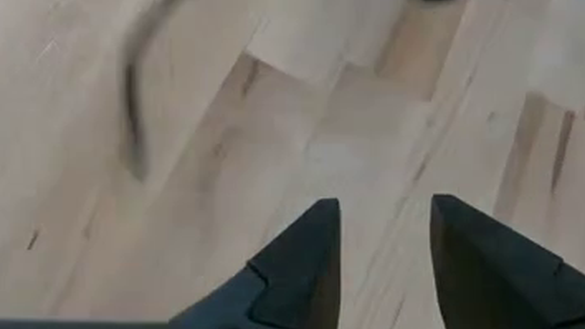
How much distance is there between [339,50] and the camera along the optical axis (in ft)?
0.807

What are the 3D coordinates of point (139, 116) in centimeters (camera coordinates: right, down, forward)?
(-6.1, -2.0, 22.0)

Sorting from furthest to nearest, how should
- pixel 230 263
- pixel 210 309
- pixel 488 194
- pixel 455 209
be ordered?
pixel 488 194, pixel 230 263, pixel 455 209, pixel 210 309

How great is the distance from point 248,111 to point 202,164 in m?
0.030

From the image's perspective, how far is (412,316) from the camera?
0.214m

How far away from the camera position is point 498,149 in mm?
246

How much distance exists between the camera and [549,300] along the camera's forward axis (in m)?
0.063

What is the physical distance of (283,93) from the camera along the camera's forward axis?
0.234m

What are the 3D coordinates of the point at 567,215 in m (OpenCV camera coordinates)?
(0.128, 0.024, 0.241)

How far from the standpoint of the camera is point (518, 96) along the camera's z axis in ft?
0.842

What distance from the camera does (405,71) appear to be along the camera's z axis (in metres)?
0.249

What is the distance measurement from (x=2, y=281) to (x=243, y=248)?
3.27 inches

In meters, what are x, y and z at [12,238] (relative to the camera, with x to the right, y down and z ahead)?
(-0.099, 0.026, 0.198)

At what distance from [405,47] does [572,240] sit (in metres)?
0.118

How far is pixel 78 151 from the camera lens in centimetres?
21.1

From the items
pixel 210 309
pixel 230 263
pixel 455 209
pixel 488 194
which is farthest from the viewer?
pixel 488 194

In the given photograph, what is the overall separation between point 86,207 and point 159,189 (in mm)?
27

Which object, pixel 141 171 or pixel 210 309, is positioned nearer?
pixel 210 309

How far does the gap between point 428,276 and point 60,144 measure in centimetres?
15.5

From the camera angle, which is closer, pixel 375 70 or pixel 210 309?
pixel 210 309

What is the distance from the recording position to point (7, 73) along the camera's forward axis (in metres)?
0.215

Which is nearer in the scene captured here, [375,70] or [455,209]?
[455,209]

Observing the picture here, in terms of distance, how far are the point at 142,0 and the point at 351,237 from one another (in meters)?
0.136
